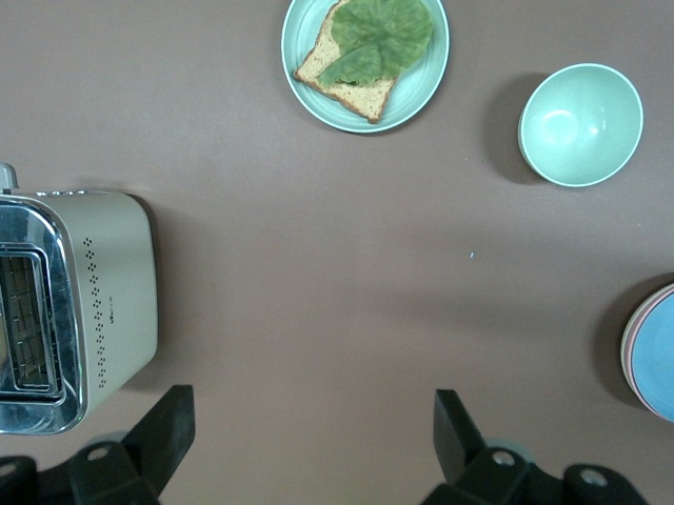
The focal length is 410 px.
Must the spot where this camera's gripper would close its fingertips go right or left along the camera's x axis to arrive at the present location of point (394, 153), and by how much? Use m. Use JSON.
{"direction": "right", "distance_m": 0.080}

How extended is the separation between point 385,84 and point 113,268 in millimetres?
381

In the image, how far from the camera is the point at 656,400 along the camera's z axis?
0.527 meters

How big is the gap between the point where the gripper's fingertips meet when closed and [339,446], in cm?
49.3

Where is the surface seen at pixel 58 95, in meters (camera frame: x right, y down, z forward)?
(-0.370, -0.213, 0.531)

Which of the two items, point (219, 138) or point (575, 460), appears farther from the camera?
point (575, 460)

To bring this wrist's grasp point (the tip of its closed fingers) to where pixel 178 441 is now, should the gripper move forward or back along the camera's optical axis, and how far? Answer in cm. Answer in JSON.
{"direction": "back", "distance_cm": 2.7}

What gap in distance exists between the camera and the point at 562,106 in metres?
0.490

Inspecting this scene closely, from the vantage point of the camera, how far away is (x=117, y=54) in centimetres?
51.8

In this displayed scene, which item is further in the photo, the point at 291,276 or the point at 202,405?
the point at 202,405

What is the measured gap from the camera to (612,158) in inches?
18.85

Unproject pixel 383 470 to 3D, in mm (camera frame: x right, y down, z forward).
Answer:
(65, 321, 609)

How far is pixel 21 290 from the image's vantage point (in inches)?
16.42

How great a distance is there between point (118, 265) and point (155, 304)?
10.8cm

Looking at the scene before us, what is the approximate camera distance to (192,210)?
1.810 ft

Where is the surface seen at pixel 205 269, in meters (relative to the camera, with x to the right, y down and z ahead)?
(-0.187, 0.018, 0.566)

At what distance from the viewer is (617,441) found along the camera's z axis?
58.2cm

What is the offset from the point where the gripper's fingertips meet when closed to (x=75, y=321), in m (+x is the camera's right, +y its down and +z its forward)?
(-0.253, 0.002, 0.238)

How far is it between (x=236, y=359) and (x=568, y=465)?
1.668 ft

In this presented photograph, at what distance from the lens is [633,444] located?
58.1 centimetres

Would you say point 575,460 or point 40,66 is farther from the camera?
point 575,460

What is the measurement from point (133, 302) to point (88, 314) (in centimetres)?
7.9

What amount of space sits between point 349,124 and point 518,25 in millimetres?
236

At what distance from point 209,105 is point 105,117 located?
14.0 centimetres

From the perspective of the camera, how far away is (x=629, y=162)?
51.3 centimetres
